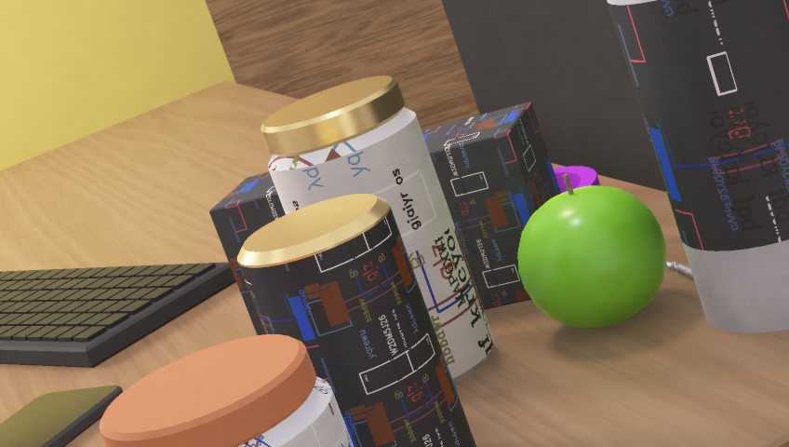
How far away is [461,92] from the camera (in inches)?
154.51

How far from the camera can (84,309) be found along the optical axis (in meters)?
1.105

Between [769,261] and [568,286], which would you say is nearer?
[769,261]

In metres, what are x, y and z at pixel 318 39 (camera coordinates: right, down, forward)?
(-0.180, -0.437, 3.912)

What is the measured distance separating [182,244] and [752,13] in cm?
67.1

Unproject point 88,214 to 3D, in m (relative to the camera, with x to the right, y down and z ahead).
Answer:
(-0.280, -0.008, 1.507)

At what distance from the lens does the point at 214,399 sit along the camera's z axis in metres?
0.569

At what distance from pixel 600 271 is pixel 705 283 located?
0.050 meters

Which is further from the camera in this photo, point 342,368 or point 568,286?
point 568,286

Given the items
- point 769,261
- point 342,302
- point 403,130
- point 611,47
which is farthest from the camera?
point 611,47

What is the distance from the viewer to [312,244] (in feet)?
2.100

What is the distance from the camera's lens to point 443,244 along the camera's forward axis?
2.550ft

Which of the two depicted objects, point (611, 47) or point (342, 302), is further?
point (611, 47)

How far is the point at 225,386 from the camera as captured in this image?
57.7 cm

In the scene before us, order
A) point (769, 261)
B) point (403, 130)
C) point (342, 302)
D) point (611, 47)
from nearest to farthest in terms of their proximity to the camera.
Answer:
point (342, 302), point (769, 261), point (403, 130), point (611, 47)

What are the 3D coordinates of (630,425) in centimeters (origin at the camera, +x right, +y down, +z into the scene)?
(9.7, 8.3, 67.9)

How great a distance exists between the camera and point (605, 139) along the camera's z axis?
1817 millimetres

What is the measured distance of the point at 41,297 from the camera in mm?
1181

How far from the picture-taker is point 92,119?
6.493ft

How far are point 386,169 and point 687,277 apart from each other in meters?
0.171

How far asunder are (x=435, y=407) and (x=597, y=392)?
91 mm

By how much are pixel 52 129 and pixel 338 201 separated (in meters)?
1.340

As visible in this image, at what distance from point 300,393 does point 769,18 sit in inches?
10.22
